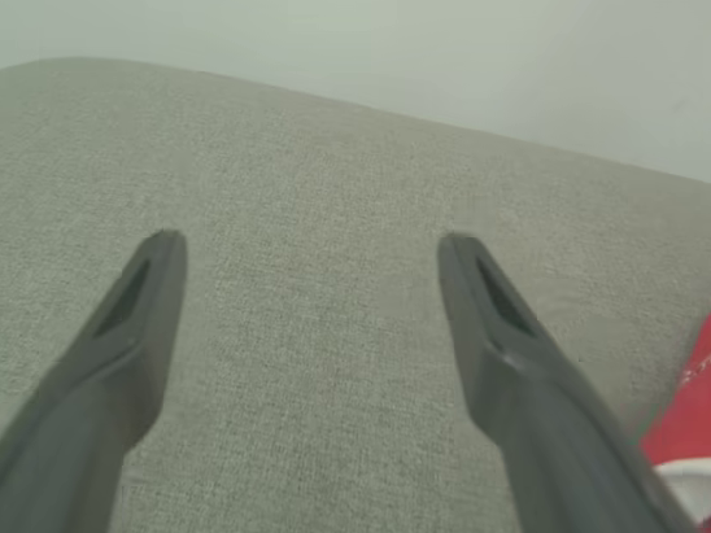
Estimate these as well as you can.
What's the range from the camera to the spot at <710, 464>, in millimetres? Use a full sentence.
The estimated depth of the spot at <710, 464> from the camera is 187 mm.
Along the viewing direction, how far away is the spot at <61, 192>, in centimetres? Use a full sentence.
From where the picture was taken, the spot at <61, 192> is about 30.6 cm away.
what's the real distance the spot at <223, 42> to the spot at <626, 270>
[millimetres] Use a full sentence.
The real-world distance between the spot at <223, 42> and the spot at <626, 270> is approximately 472 mm.
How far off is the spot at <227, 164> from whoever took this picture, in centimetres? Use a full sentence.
The camera sees the spot at <227, 164> at a depth of 35.3 cm.
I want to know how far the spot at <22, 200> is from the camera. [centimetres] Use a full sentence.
Along the camera's viewing axis, the spot at <22, 200> is 29.7 cm out.
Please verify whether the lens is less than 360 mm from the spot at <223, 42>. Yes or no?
No.
